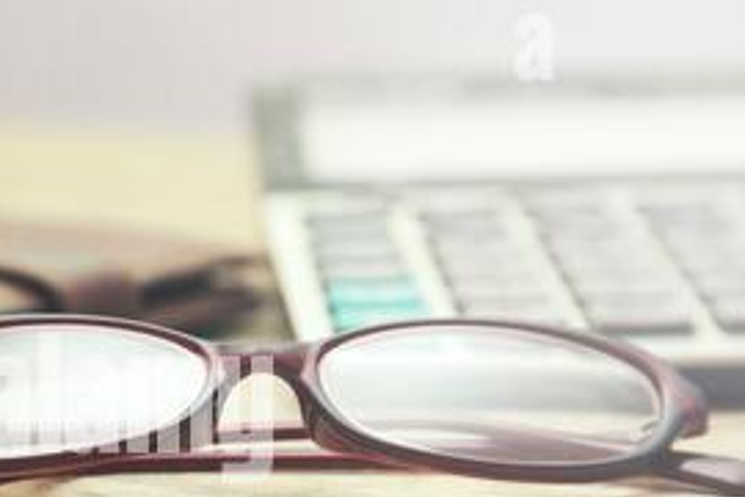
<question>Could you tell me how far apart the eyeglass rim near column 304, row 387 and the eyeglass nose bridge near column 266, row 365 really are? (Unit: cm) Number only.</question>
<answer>0.8</answer>
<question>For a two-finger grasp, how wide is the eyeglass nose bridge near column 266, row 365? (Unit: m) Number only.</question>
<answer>0.014</answer>
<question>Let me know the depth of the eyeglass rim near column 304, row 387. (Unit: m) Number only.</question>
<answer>0.462</answer>
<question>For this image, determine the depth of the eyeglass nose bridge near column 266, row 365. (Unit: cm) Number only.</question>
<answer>46.6</answer>
